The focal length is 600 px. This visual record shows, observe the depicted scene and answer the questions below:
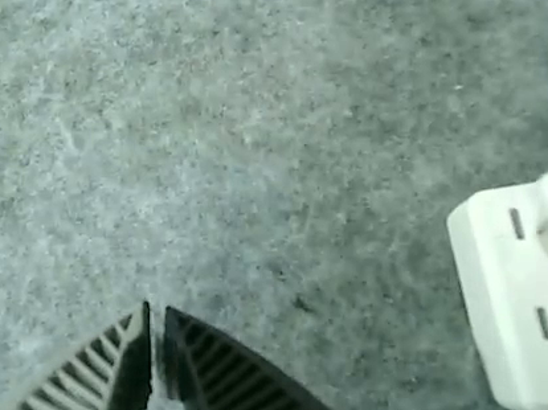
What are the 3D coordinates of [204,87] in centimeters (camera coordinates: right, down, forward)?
(-2.0, -3.3, 16.9)

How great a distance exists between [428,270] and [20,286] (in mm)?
109

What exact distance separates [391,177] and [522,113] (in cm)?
3.7

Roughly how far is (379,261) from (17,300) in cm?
9.8

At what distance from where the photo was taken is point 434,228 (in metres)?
0.16

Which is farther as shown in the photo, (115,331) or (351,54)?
(351,54)

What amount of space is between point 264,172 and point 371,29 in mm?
49

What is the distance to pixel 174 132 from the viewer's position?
0.17 metres

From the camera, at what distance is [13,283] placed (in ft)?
0.52

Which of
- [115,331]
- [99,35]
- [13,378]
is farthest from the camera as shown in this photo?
[99,35]

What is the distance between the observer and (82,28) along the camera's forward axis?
6.91 inches

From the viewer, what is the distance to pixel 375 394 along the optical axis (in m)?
0.15

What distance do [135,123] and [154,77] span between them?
0.01m

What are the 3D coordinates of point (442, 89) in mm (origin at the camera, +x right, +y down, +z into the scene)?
(44, -30, 165)

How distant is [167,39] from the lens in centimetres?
17.3

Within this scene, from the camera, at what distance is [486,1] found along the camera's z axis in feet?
0.56

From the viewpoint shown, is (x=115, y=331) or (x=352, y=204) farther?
(x=352, y=204)

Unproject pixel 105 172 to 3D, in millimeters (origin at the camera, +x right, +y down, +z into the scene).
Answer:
(-47, -9, 165)

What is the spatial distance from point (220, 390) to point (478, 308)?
7.2 centimetres

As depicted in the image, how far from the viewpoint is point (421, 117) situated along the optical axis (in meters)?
0.16

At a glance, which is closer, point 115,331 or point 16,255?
point 115,331

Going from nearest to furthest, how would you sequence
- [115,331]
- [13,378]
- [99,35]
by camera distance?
[115,331] < [13,378] < [99,35]

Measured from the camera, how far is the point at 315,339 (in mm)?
152
